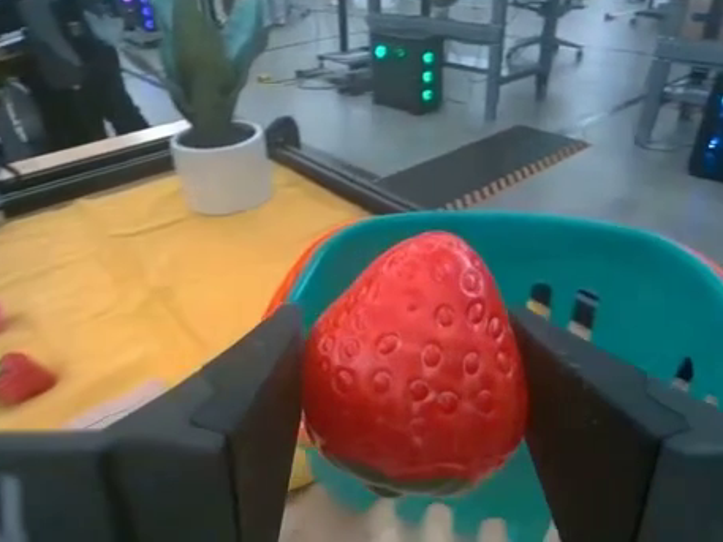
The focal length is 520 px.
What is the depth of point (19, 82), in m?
0.39
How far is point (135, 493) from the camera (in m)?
0.04
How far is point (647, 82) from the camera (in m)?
2.77
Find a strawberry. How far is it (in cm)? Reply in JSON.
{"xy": [413, 370], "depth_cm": 8.8}
